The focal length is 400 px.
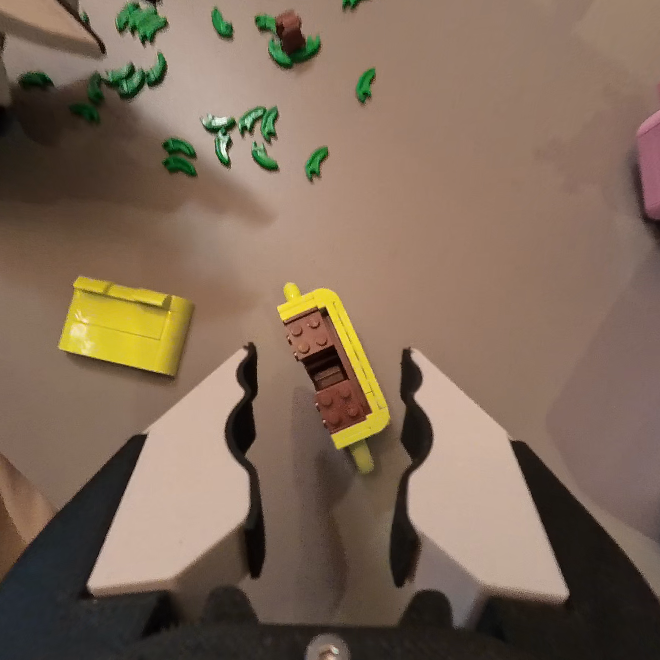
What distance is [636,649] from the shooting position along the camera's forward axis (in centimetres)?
4.9

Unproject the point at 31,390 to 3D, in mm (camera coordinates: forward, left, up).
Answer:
(211, 161, -34)

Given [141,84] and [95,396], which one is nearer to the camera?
[95,396]

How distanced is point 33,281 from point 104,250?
0.143 ft

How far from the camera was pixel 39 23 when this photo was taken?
0.145 metres

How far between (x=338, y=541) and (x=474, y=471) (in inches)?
5.11

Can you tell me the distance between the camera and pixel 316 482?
189 millimetres

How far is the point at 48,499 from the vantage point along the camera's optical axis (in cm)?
19.7

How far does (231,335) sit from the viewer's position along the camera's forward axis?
0.690 ft

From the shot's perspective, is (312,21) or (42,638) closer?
(42,638)

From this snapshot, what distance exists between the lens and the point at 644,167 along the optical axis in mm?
201

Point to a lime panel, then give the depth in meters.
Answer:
(124, 324), 0.206 meters

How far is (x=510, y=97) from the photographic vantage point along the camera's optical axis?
229 mm

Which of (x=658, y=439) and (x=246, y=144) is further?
(x=246, y=144)

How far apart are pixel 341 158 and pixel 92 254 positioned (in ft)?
0.478

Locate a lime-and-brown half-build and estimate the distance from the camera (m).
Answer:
(332,373), 0.172 m

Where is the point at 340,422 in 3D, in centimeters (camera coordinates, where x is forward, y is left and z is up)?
(15.7, -0.4, -3.9)

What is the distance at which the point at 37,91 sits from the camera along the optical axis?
0.253 meters

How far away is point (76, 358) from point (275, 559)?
0.150m
